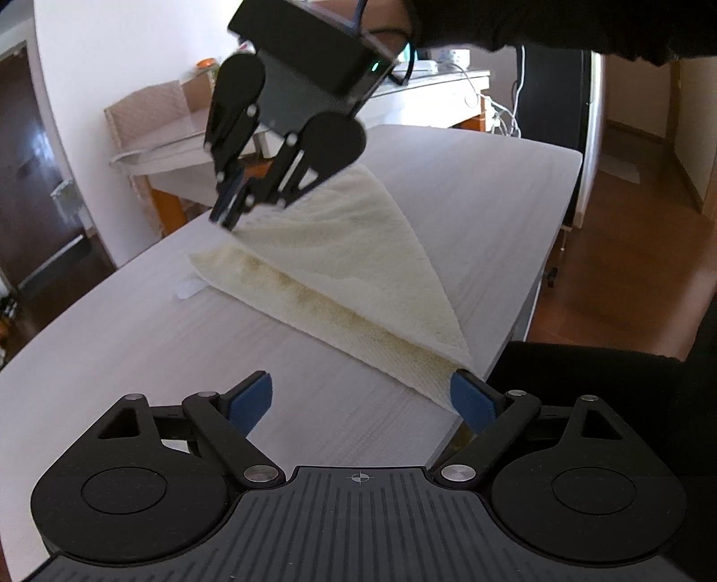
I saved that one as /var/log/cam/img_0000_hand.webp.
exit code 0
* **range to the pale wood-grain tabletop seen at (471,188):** 333 mm
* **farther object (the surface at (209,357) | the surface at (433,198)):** the surface at (433,198)
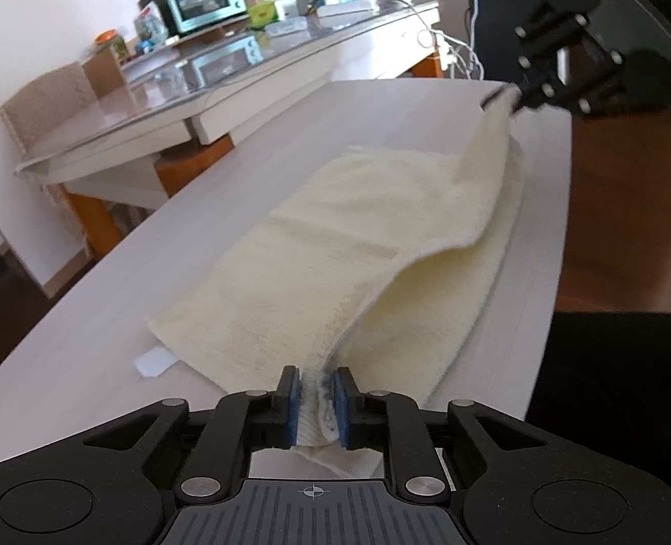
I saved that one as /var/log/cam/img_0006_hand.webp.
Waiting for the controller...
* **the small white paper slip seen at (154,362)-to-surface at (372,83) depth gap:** 326 mm
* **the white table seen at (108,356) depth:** 235 mm
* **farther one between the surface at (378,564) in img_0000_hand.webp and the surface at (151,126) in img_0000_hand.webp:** the surface at (151,126) in img_0000_hand.webp
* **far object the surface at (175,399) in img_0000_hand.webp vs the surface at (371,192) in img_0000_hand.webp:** the surface at (371,192) in img_0000_hand.webp
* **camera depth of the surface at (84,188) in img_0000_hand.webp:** 1228 mm
